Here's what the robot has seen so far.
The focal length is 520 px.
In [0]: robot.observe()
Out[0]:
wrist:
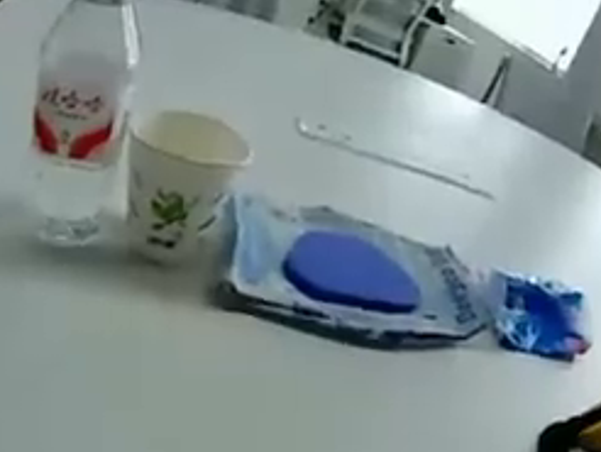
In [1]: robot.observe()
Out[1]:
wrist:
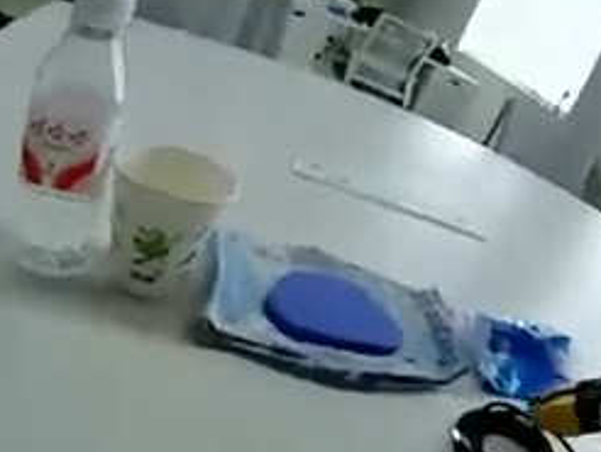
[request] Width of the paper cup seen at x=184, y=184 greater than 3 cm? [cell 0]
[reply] yes
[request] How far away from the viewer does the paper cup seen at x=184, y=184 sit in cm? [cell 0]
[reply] 27.9 cm
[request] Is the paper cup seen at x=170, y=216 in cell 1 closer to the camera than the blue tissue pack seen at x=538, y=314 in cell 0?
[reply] yes
